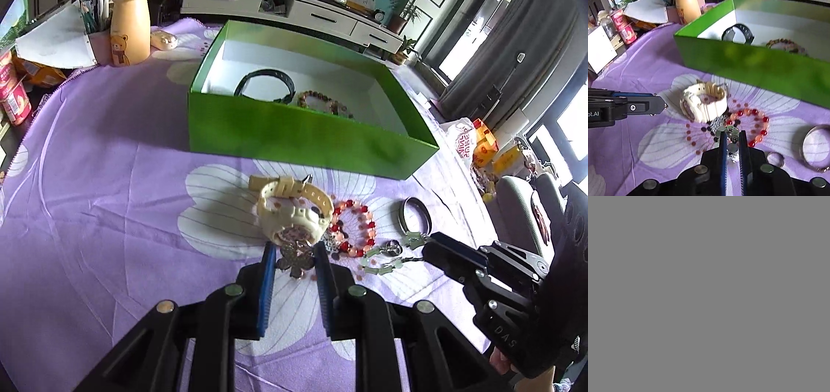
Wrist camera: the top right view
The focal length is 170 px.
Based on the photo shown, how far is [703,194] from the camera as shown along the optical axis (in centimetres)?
6.6

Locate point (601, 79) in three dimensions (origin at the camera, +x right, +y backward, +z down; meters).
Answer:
(-0.308, -0.405, -0.049)

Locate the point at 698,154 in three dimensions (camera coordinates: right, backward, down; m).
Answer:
(-0.014, -0.200, 0.070)

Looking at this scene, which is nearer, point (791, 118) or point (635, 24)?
point (791, 118)

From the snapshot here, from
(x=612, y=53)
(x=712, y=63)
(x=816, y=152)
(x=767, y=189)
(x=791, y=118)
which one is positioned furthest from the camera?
(x=612, y=53)

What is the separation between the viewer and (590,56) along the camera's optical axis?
1.361ft

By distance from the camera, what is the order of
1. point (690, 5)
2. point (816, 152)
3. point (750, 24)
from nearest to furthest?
point (816, 152) < point (750, 24) < point (690, 5)

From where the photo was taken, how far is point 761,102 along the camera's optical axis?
0.226m

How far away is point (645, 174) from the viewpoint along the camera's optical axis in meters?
0.196

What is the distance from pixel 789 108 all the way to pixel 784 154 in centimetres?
6.7

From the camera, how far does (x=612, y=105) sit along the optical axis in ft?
0.377

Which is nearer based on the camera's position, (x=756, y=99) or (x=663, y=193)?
(x=663, y=193)

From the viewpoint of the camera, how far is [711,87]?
0.808 feet

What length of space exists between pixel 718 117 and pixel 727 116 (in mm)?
13

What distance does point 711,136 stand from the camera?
0.212 meters

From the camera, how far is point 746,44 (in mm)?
198

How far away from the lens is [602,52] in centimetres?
44.5

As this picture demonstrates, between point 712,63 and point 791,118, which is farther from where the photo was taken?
point 712,63

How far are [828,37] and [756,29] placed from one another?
170mm

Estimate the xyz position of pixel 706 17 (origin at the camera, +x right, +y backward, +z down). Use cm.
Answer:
(-1.0, -32.2, -16.7)

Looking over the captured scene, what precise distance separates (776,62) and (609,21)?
66.8 centimetres

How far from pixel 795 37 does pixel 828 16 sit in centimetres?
9.0

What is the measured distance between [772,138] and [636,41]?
49.7cm
